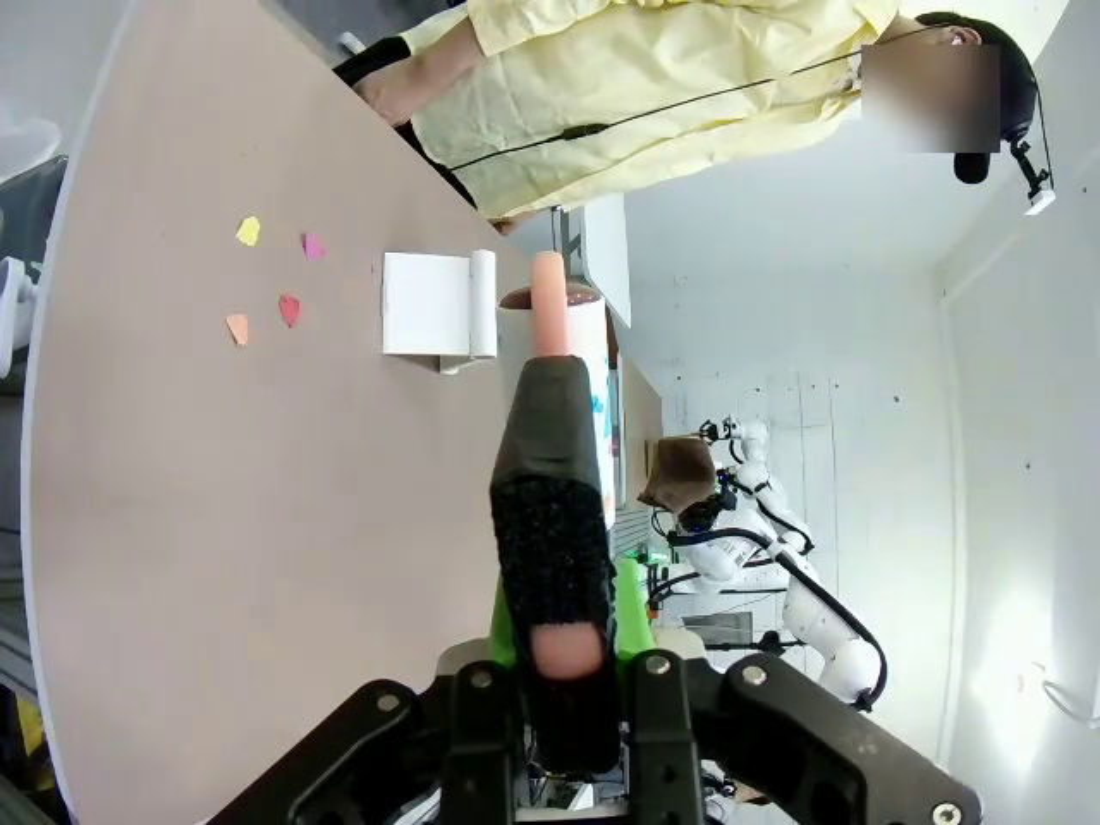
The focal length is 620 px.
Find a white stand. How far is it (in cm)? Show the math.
Location: (437, 296)
Opposite edges: (384, 312), (495, 312)
Apparent size = 495 - 384 = 111 px
Physical size: about 10.9 cm
Depth = focal length * physical size / apparent size = 620 * 10.9 / 111 = 60.9 cm
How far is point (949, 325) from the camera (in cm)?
327.9
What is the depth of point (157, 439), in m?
0.319
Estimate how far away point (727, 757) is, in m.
0.103
